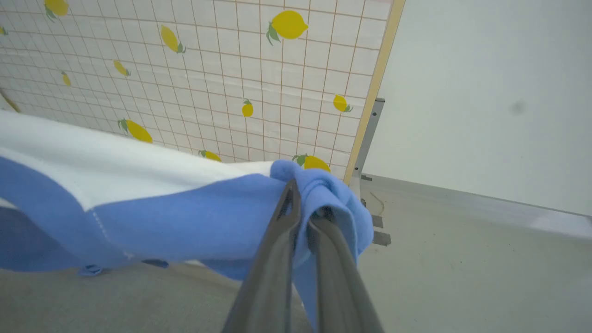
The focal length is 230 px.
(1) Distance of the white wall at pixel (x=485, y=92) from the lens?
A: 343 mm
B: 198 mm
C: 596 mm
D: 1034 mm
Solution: C
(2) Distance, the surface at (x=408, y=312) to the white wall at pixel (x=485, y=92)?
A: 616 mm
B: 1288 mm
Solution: A
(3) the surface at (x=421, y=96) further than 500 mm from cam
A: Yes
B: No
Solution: A
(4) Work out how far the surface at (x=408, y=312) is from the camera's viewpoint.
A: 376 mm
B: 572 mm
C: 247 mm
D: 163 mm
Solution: B
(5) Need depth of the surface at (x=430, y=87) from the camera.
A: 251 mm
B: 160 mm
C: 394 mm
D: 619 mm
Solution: D
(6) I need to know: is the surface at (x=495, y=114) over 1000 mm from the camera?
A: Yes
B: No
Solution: B
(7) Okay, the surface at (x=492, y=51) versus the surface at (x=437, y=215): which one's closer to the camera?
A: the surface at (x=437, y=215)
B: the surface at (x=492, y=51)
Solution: B
